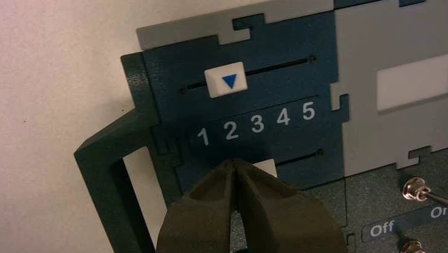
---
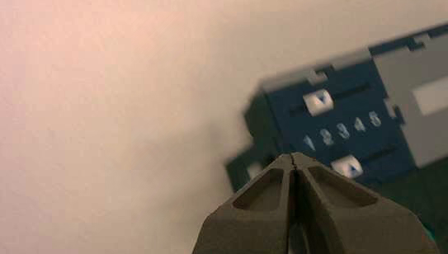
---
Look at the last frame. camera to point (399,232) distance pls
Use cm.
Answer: 7.4
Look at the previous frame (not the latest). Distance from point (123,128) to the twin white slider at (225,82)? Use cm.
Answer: 5.7
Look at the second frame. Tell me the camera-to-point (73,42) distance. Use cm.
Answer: 36.5
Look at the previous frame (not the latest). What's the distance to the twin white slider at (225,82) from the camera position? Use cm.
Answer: 12.0
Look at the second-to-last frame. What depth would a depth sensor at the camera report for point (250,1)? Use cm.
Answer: 20.8
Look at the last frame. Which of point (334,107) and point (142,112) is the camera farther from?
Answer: point (142,112)
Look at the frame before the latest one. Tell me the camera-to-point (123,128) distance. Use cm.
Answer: 13.3
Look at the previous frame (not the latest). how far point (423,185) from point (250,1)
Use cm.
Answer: 18.1
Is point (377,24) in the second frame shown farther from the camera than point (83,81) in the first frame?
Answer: yes
